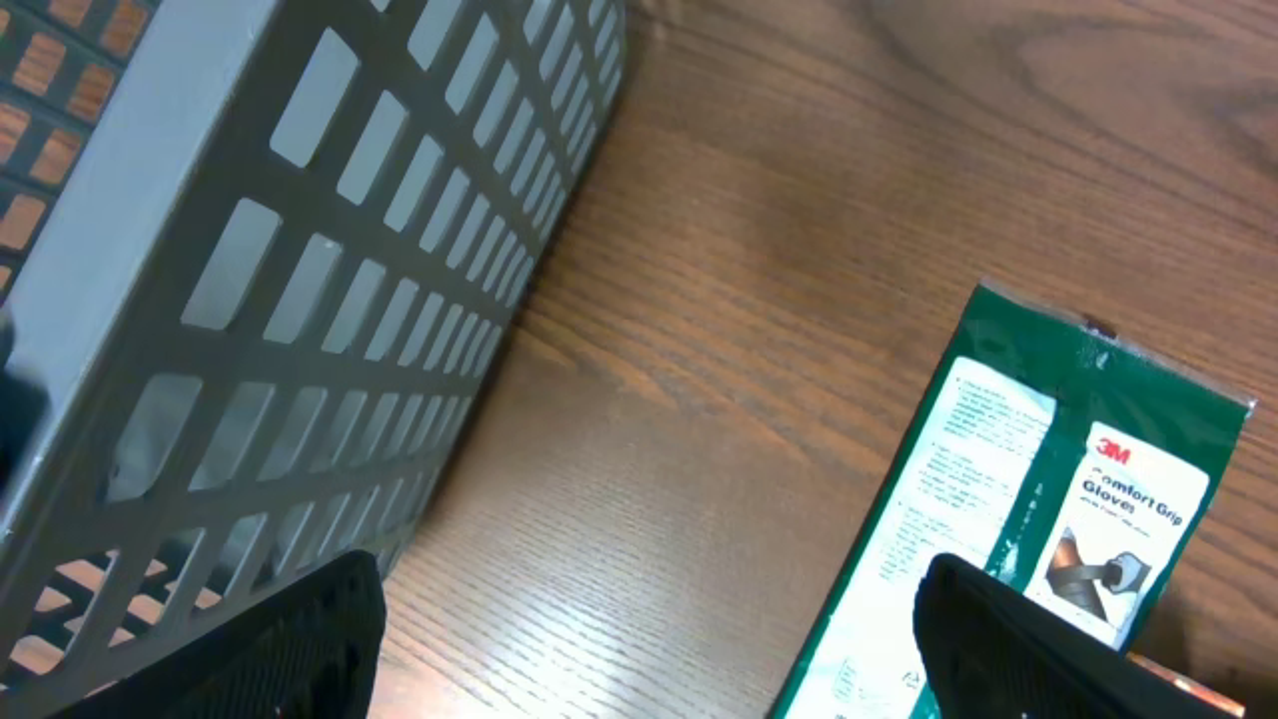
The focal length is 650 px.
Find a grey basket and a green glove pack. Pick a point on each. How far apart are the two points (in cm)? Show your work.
Grey basket: pixel (276, 268), depth: about 13.2 cm
Green glove pack: pixel (1071, 436), depth: about 31.2 cm
Offset in the image plane: about 28.8 cm
Depth offset = 31.2 - 13.2 = 18.0 cm
Total distance = sqrt(offset in the image plane^2 + depth offset^2) = sqrt(28.8^2 + 18.0^2) = 34.0 cm
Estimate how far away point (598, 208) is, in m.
0.361
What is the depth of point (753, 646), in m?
0.326
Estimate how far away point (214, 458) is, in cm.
14.0
